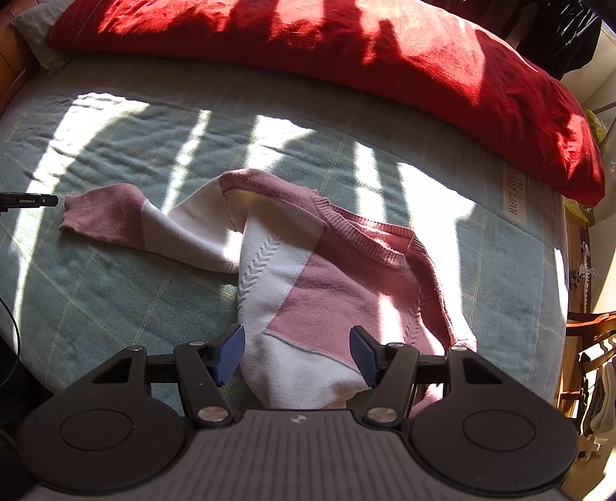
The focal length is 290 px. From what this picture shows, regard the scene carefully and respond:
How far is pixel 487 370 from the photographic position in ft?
0.227

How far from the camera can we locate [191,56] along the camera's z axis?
1.742 ft

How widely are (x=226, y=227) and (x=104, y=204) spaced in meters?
0.256

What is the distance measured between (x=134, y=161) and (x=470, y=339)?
2.183 ft

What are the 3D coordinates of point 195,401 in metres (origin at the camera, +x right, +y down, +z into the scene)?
(-0.026, 0.034, 0.062)

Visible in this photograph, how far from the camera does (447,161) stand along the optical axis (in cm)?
50.5

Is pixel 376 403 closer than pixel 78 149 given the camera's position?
Yes

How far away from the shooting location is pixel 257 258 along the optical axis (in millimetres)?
390

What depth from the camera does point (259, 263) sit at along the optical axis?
38.5cm

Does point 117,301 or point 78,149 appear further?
point 78,149

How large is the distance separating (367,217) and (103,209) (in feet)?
1.555

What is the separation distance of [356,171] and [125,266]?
0.428m

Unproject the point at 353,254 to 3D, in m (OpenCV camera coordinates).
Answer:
(0.080, -0.016, 0.417)

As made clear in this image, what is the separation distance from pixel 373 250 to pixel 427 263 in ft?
0.281

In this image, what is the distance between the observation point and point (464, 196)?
487 mm

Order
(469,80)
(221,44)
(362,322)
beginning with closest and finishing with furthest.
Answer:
1. (362,322)
2. (469,80)
3. (221,44)

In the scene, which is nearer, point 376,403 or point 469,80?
point 376,403

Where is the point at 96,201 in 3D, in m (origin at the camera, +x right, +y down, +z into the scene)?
(-0.384, -0.120, 0.436)

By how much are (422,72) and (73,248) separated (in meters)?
0.755

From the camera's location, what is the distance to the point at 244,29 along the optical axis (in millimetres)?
462

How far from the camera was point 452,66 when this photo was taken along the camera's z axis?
1.434 ft

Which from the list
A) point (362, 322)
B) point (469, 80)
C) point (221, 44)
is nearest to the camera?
point (362, 322)

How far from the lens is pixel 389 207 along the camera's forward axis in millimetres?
461
